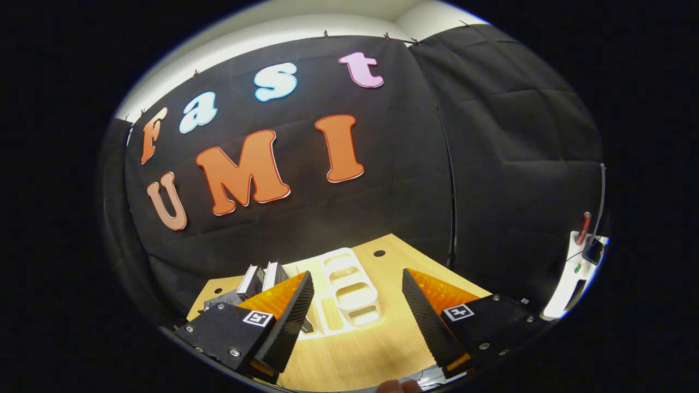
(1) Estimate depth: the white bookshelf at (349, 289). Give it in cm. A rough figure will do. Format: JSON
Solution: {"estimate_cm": 42}
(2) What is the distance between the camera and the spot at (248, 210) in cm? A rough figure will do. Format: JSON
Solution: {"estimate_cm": 65}
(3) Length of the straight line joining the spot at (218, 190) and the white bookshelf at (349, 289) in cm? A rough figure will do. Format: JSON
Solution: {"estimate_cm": 66}
